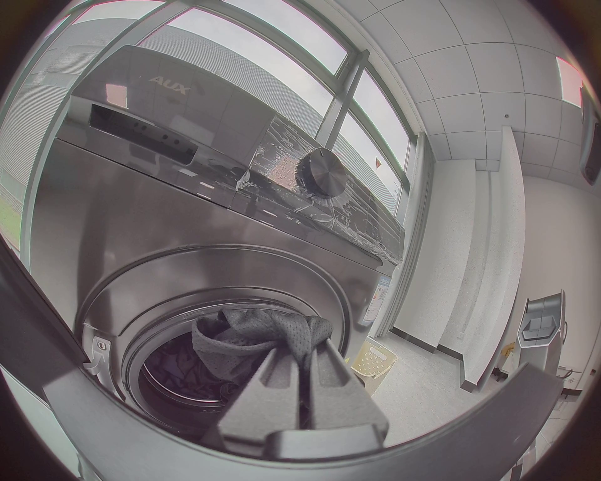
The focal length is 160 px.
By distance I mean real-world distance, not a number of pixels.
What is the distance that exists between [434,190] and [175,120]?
119.31 inches

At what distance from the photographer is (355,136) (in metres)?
1.288

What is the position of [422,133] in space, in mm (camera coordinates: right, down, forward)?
(1807, -1571, 1771)

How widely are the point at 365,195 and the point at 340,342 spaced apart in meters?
0.283

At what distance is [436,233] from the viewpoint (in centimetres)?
190.4

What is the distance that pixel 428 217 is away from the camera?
203.6cm

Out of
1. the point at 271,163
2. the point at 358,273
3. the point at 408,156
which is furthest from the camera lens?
the point at 408,156

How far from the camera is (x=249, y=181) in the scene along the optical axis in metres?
0.139

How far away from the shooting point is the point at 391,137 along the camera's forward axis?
1626 mm

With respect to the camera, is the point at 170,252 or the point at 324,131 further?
the point at 324,131

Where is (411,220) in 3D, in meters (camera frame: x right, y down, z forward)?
(1.337, -0.229, 1.728)

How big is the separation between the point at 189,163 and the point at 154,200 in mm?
42

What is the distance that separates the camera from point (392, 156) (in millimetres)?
1620

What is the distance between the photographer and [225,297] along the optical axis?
6.32 inches

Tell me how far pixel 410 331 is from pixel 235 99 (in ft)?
8.832

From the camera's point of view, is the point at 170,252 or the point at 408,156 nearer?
the point at 170,252

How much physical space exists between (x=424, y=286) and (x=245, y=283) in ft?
8.217

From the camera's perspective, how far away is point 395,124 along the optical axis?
1.636m

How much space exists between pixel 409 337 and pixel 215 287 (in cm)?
260.4

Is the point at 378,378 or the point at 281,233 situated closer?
the point at 281,233

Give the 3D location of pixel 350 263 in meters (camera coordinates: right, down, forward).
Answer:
(0.077, 0.037, 0.243)

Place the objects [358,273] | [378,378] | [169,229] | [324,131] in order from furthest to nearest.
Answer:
[324,131] > [378,378] > [358,273] > [169,229]

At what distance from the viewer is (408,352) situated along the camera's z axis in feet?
4.664
